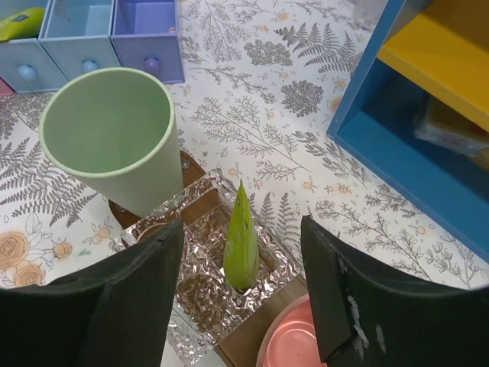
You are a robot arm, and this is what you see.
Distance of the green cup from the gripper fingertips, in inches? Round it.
7 inches
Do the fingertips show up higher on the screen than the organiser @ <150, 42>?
no
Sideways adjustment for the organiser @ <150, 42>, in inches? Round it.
4 inches left
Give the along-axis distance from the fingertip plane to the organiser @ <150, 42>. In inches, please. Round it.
11 inches
